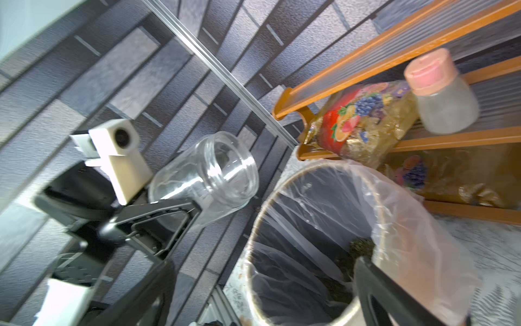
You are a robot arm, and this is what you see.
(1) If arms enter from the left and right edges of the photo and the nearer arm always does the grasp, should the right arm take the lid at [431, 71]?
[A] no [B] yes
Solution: [B]
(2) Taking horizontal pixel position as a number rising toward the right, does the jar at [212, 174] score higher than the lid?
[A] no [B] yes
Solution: [A]
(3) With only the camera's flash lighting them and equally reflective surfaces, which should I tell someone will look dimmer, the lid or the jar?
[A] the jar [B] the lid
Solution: [B]
